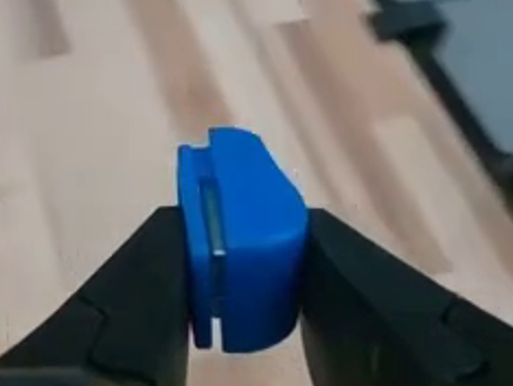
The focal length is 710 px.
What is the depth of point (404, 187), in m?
0.453
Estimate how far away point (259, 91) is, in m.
0.493
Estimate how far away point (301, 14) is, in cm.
53.8
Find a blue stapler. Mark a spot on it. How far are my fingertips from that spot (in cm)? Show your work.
Where the fingertips would meet: pixel (252, 238), depth ≈ 11.0 cm
Blue stapler: pixel (235, 240), depth ≈ 8.9 cm
Ahead = object depth - fingertip depth = 8.9 - 11.0 = -2.1 cm
Right of the fingertips ≈ -0.4 cm
Down from the fingertips ≈ -0.3 cm
Total distance = sqrt(ahead^2 + right^2 + down^2) = sqrt((-2.1)^2 + (-0.4)^2 + (-0.3)^2) = 2.2 cm
